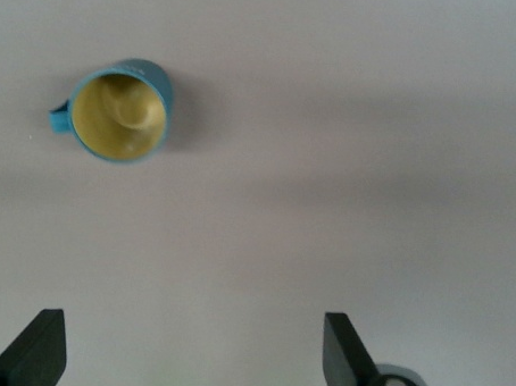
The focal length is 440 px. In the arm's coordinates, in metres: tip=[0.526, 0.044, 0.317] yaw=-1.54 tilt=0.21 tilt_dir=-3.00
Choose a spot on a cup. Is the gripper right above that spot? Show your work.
Cup: pixel (117, 109)
Where the gripper would land: (206, 121)
Offset right in the image ≈ -0.093 m
Offset up in the image ≈ 0.016 m
Image right, in the arm's axes = (cos(yaw), sin(yaw)) = (cos(-1.54), sin(-1.54)) = (0.031, -1.000)
Image up, in the arm's axes = (-sin(yaw), cos(yaw)) = (1.000, 0.031)
Move = offset right × image right + offset up × image up = -0.093 × (0.031, -1.000) + 0.016 × (1.000, 0.031) = (0.013, 0.093) m
New position = tip + move = (0.526, 0.044) + (0.013, 0.093) = (0.539, 0.137) m
Distance to move = √(0.013² + 0.093²) = 0.094 m
Lined up (within 0.02 m)? 0.094 ≥ 0.02, so no
